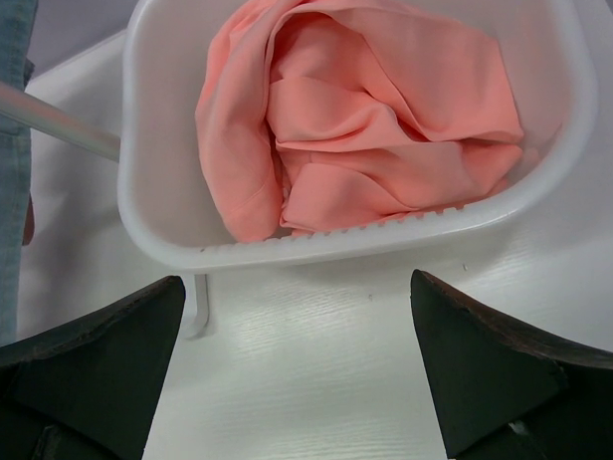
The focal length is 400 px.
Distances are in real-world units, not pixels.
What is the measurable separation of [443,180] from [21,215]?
39.7cm

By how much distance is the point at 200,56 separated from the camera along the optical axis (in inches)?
15.81

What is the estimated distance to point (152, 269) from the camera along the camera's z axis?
470 mm

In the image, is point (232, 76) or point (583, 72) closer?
point (583, 72)

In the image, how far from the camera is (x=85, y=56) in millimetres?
588

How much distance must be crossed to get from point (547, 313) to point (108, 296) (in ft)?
1.558

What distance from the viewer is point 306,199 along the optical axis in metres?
0.310

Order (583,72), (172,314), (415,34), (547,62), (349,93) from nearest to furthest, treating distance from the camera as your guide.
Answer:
(172,314), (583,72), (547,62), (415,34), (349,93)

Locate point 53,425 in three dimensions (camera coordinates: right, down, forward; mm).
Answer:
(-48, 37, 74)

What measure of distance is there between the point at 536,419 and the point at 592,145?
361 mm

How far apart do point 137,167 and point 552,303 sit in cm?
36.7

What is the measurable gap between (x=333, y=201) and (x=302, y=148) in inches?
1.92

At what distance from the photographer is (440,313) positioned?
116 millimetres

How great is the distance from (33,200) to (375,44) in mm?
539

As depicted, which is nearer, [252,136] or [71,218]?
[252,136]

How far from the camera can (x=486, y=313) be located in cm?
10.0

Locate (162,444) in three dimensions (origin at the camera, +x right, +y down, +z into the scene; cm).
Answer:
(-15.5, 23.1, 41.9)

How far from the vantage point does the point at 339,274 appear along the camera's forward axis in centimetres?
39.0

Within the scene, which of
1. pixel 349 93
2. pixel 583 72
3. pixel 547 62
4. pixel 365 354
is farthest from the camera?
pixel 365 354

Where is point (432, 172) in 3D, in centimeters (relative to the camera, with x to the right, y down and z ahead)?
(9.0, -4.1, 28.1)

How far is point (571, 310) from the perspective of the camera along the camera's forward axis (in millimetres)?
320

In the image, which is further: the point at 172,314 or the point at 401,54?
the point at 401,54

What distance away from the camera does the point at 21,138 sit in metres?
0.387
